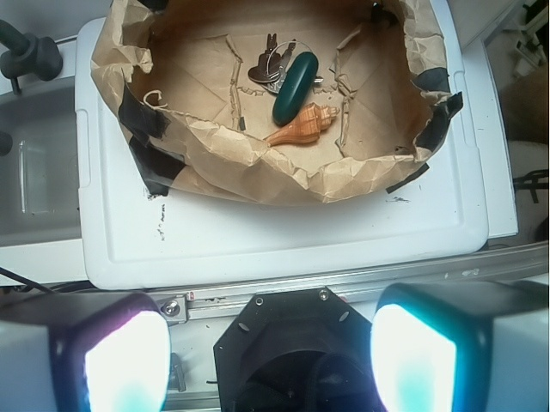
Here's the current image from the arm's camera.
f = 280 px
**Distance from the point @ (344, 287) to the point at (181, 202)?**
0.183 metres

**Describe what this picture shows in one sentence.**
A wrist or gripper camera looks down at an open brown paper container, patched with black tape and holding a few small objects, on a white plastic surface, with two brightly glowing gripper parts at the bottom.

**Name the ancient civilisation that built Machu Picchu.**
The Inca

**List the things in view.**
Paper container, black tape, green oblong object, seashell, keys on a ring, white plastic lid, metal rail, grey basin, glowing gripper parts

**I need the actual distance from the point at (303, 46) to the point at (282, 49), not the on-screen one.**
0.022 metres

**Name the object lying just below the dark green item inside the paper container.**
It is an orange-brown spiral seashell.

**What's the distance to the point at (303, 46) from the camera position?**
0.286 metres

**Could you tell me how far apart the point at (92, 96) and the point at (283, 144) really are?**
0.211 metres

